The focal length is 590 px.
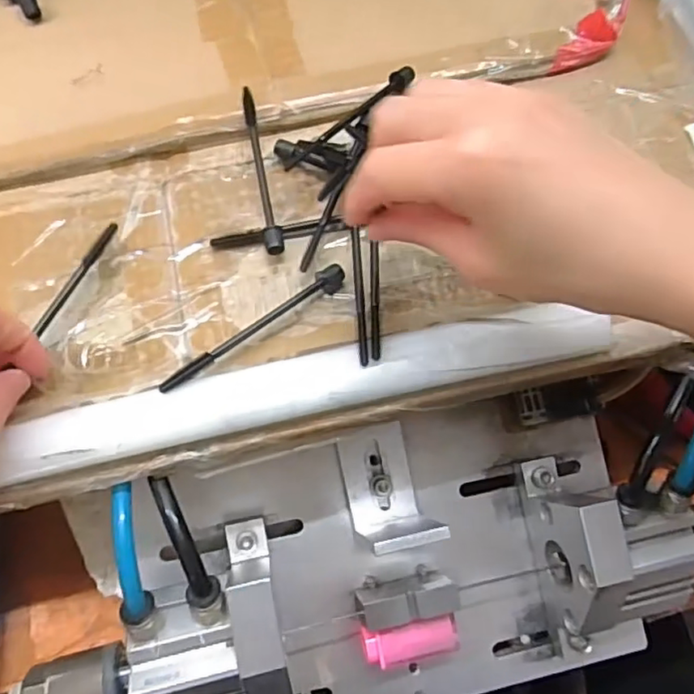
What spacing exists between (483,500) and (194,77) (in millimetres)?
288

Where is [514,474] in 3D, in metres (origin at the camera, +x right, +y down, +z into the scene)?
(0.098, 0.075, 0.343)

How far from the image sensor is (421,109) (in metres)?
0.205

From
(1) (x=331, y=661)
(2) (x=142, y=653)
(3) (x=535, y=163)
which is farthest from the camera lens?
(1) (x=331, y=661)

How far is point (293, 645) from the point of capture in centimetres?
31.1

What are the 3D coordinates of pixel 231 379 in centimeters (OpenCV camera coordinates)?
(-5.0, 1.4, 25.5)

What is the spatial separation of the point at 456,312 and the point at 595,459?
0.146 m

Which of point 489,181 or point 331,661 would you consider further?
point 331,661

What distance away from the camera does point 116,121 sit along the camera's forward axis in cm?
32.0

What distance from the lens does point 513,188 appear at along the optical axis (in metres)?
0.179

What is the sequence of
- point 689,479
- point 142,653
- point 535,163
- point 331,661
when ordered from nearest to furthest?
point 535,163 < point 142,653 < point 689,479 < point 331,661

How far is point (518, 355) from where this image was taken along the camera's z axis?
26.6 cm

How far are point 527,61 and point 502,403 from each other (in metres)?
0.199

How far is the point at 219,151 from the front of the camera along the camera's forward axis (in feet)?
1.057

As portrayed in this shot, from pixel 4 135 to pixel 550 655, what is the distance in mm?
408

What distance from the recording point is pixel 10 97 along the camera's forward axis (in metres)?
0.321

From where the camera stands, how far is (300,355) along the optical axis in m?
0.261

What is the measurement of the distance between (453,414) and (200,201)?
184 mm

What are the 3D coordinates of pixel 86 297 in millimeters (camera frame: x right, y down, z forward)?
(-125, -23, 286)

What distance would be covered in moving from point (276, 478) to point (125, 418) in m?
0.107

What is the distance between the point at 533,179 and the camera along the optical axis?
0.582 feet

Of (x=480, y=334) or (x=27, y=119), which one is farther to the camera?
(x=27, y=119)
